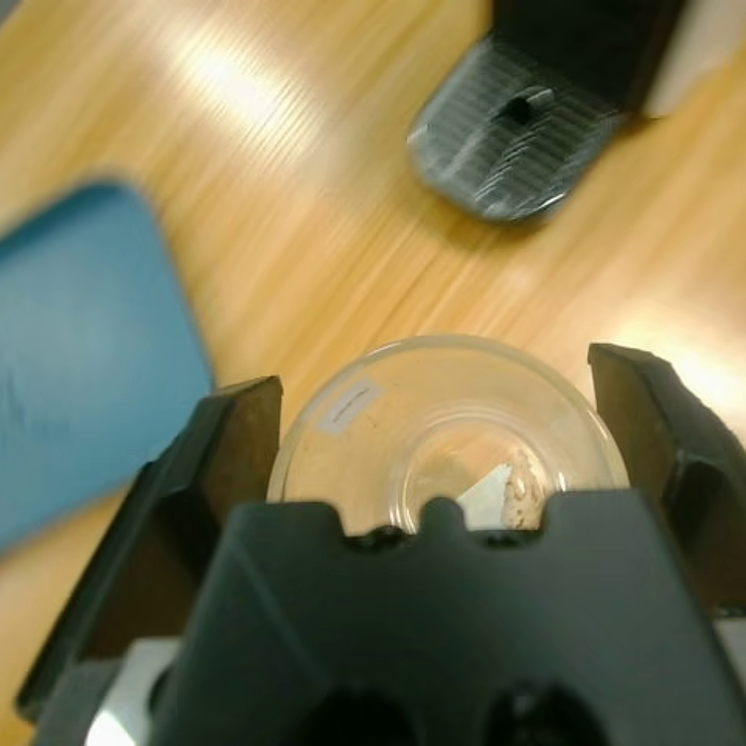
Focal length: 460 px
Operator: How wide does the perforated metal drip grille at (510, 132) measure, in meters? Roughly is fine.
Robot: 0.08 meters.
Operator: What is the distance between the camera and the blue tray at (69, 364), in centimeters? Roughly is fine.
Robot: 26 centimeters.
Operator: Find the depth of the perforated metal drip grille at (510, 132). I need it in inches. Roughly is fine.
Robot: 9 inches.
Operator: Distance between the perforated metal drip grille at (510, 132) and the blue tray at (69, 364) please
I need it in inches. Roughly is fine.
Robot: 11 inches.
